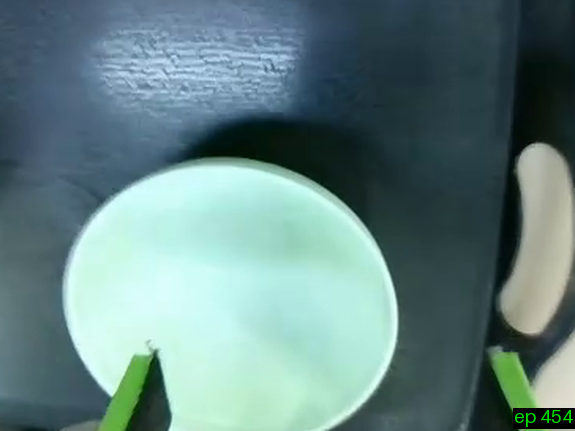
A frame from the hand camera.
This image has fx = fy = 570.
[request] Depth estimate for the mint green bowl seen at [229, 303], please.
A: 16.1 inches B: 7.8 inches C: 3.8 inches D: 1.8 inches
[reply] B
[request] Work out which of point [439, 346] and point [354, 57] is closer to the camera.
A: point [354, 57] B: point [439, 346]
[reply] A
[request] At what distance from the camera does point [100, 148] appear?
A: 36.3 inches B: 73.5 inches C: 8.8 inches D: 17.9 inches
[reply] C
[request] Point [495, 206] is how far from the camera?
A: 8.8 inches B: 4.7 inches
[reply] A
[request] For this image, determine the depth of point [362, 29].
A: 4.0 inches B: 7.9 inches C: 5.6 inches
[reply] B
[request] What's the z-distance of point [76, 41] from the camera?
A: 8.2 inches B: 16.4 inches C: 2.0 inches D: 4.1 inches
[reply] A
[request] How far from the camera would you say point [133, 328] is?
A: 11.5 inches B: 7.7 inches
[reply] B
